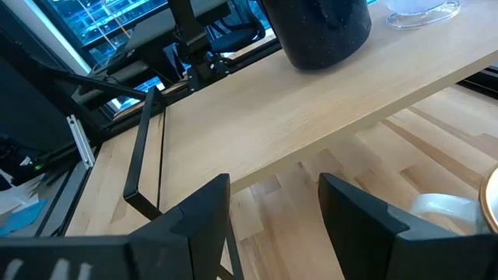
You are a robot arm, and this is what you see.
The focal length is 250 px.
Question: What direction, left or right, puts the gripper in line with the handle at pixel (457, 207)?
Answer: Going by the photo, right.

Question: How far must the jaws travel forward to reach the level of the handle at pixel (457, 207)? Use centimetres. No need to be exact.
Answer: 4 centimetres.

